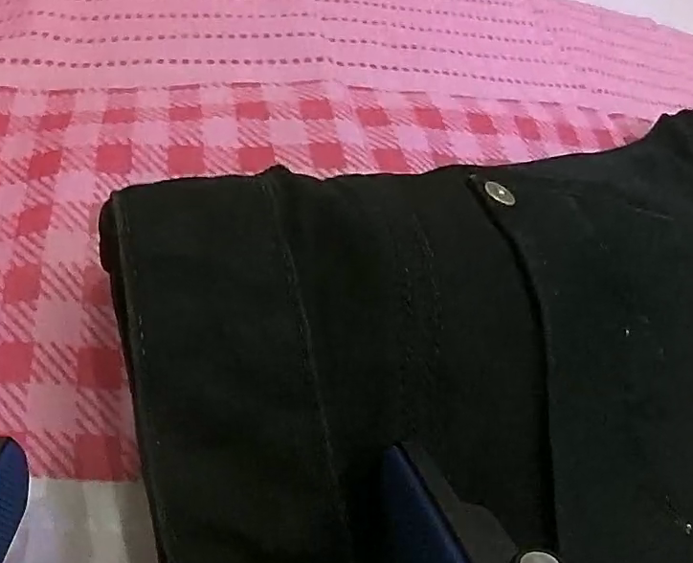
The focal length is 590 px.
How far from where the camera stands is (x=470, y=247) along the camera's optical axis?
5.79 inches

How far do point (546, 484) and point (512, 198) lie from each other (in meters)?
0.08

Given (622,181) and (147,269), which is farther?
(622,181)

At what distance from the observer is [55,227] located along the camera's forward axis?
17.3cm

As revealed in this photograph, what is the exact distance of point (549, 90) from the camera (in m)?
0.29

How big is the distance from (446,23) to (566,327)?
0.22 meters

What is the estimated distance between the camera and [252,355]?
11.4cm

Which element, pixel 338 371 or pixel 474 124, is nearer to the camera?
pixel 338 371

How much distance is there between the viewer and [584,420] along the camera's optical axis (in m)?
0.14

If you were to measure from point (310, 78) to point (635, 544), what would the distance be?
0.21 metres

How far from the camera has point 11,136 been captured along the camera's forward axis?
7.53 inches

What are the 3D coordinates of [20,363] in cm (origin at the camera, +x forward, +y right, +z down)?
(14.5, -9.0, 2.3)

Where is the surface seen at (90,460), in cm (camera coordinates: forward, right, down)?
(13.6, -6.4, 4.7)

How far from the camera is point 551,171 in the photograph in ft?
0.67

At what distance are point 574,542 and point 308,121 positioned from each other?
175mm

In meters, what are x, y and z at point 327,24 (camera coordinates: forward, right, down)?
(0.276, -0.004, -0.128)

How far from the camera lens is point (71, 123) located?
0.20 metres

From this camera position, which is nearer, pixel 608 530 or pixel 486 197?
pixel 608 530

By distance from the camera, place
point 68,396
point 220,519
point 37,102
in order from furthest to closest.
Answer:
1. point 37,102
2. point 68,396
3. point 220,519

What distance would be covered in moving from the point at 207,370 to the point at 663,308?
0.15 metres

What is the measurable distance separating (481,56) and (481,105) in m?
0.05

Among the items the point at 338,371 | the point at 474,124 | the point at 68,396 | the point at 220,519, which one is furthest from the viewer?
the point at 474,124

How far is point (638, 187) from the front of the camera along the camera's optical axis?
21.6 cm
